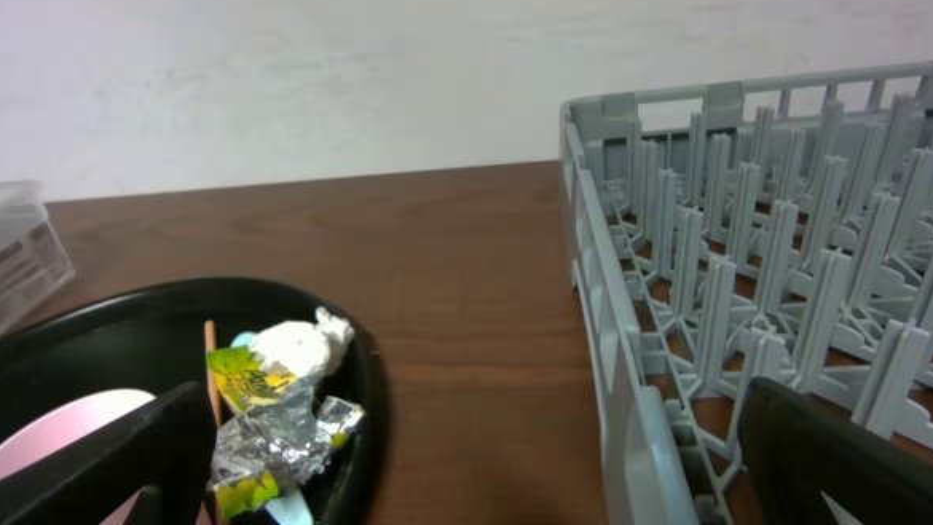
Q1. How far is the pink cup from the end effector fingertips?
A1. 21.8 cm

